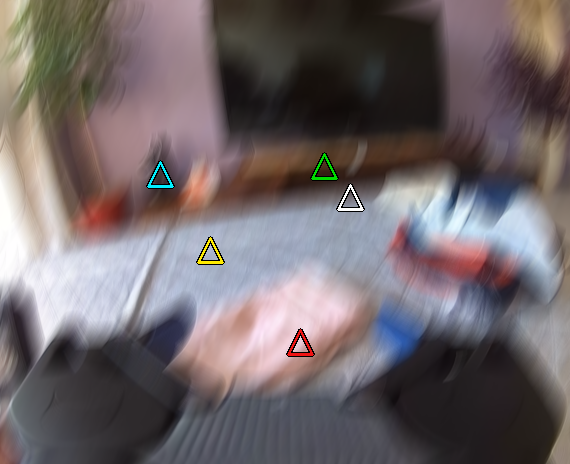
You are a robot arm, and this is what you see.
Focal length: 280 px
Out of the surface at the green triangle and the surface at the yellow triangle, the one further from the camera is the surface at the green triangle.
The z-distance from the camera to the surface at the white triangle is 56.2 cm.
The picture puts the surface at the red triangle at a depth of 23.3 cm.
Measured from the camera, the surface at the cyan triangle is 108.2 cm away.
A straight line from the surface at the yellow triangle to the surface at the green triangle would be 65.0 cm long.
